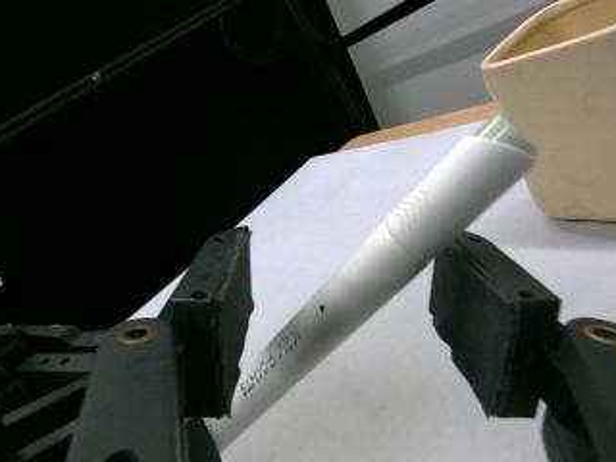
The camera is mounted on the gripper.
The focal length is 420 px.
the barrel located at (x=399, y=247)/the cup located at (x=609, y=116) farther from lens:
The cup
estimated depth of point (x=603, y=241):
0.229 m
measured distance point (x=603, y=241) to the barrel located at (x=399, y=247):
0.198 m
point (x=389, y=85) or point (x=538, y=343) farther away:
Point (x=389, y=85)
